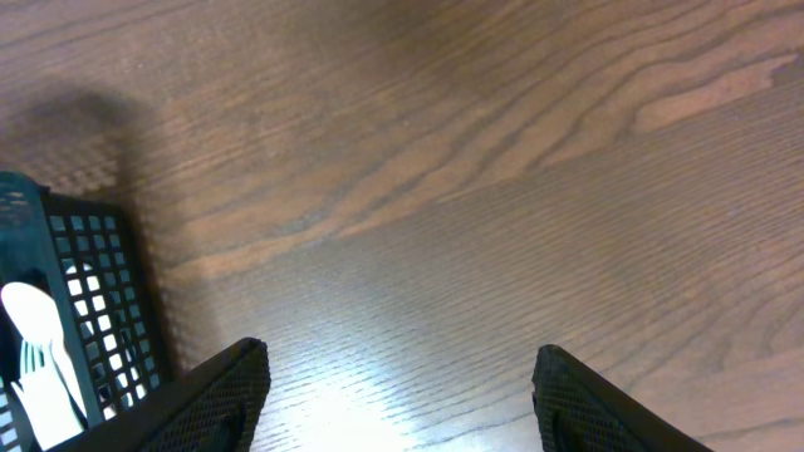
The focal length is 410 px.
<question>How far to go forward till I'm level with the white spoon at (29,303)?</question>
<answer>16.0 centimetres</answer>
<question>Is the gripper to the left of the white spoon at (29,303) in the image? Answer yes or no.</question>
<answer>no</answer>
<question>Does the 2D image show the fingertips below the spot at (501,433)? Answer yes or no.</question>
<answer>no</answer>
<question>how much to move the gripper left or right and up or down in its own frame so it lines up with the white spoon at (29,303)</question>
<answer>left 25.9 centimetres and down 9.7 centimetres</answer>
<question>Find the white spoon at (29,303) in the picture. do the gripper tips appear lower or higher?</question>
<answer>lower</answer>
